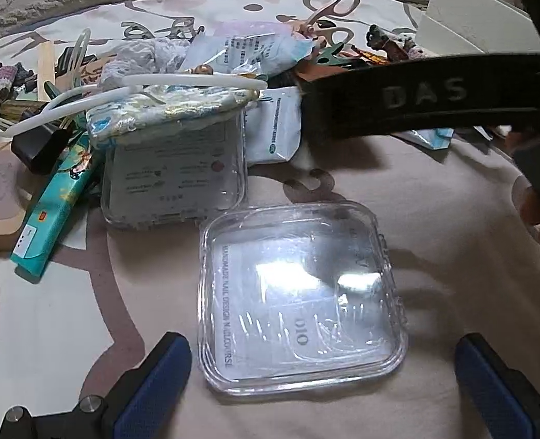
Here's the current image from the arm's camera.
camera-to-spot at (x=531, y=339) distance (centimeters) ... 10.3
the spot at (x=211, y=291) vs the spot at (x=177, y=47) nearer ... spot at (x=211, y=291)
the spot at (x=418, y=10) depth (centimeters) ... 43.4
